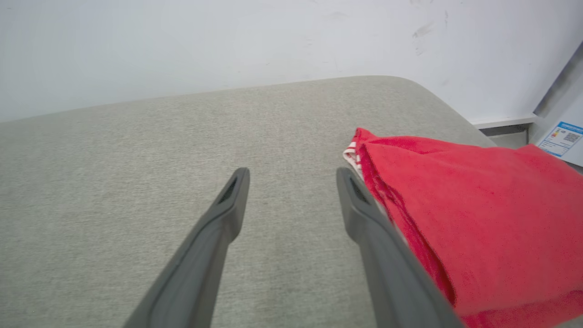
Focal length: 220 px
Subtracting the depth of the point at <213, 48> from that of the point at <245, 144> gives -9.2 inches.
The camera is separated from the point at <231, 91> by 15.1 inches.
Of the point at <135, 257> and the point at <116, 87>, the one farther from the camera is the point at <116, 87>.
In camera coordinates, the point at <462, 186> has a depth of 6.4 inches.
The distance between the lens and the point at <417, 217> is 5.5 inches.
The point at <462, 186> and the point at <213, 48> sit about 20.4 inches from each other.
